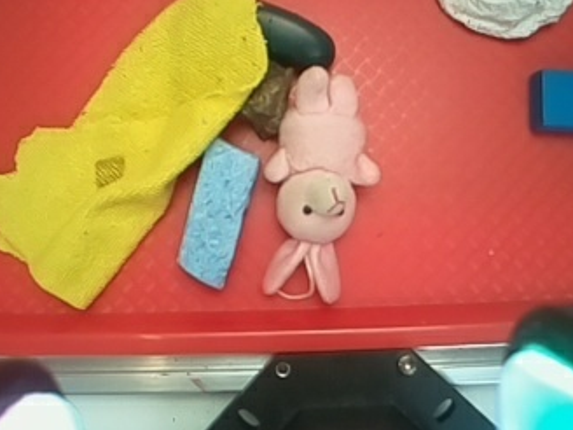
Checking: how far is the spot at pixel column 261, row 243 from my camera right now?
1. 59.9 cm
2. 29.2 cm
2. 29.2 cm
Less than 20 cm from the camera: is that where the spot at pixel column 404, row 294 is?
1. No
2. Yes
1. No
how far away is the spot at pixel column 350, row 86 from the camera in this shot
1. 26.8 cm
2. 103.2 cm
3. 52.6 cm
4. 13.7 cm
1. 26.8 cm
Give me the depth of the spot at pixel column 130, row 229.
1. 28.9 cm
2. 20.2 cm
1. 28.9 cm
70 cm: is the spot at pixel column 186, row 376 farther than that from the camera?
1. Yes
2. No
2. No
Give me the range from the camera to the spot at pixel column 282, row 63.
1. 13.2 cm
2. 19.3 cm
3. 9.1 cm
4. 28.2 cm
4. 28.2 cm
